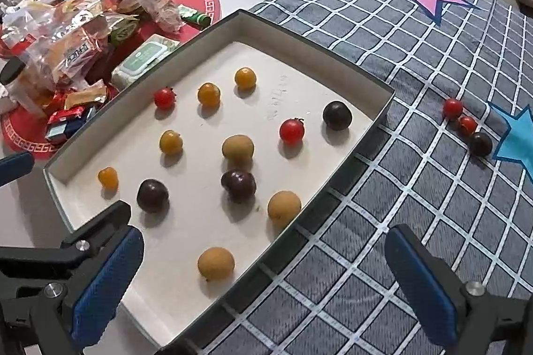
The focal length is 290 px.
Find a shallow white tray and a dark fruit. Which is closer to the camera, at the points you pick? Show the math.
Shallow white tray: at (300, 76), depth ≈ 30.1 cm
Dark fruit: at (336, 114), depth ≈ 25.2 cm
Comparison: 25.2 < 30.1
Closer: dark fruit
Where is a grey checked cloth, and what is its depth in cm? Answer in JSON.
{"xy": [318, 341], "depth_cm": 17.9}
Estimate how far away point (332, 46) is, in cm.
32.2
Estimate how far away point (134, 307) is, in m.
0.190
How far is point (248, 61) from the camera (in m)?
0.318
